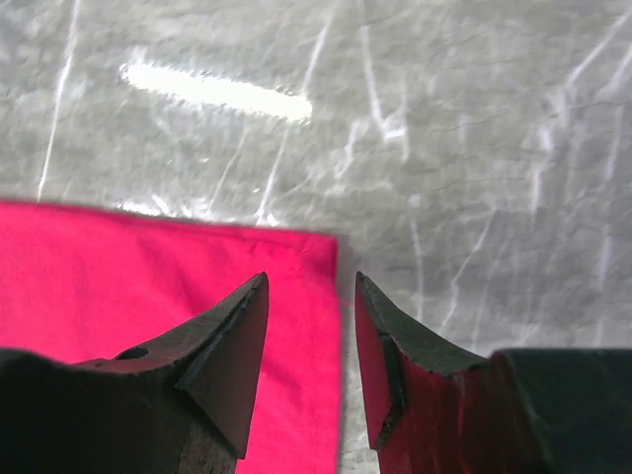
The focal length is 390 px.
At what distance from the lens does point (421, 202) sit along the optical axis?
16.5cm

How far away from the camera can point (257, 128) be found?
0.172 metres

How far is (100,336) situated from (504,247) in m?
0.224

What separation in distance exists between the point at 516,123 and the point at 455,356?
11.2 cm

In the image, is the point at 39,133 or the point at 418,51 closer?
the point at 418,51

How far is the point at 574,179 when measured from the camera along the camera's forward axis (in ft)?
0.487

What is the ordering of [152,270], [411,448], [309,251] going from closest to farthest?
[411,448] < [309,251] < [152,270]

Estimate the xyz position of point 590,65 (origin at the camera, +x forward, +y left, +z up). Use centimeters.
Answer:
(13.7, -9.5, 6.0)

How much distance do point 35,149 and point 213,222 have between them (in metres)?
0.107

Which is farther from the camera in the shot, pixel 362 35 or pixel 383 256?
pixel 383 256

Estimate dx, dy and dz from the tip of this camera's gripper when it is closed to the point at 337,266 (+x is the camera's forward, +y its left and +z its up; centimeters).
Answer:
(3.2, -1.2, 0.4)

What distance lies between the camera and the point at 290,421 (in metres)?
0.212

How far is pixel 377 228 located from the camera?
0.172 meters

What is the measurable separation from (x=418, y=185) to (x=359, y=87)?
47 millimetres

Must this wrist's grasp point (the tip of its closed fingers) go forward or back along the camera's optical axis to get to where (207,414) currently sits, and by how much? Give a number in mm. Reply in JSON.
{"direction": "back", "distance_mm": 74}

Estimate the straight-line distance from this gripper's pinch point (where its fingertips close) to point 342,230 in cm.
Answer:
3.7

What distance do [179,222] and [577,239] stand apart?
0.179 meters

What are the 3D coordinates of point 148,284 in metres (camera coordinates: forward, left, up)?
(0.208, 0.094, -0.027)

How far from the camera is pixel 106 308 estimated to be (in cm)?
22.1

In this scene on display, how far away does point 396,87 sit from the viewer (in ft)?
0.506

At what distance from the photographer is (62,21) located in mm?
179

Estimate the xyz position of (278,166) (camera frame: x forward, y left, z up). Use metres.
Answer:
(0.175, 0.020, 0.031)

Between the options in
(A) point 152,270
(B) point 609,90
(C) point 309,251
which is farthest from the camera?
(A) point 152,270

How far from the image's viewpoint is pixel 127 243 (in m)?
0.204

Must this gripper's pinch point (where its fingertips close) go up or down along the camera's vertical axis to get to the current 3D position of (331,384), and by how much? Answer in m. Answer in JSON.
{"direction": "down", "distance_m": 0.059}

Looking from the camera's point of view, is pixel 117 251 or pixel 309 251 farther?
pixel 117 251

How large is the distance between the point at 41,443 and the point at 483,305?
0.544 feet
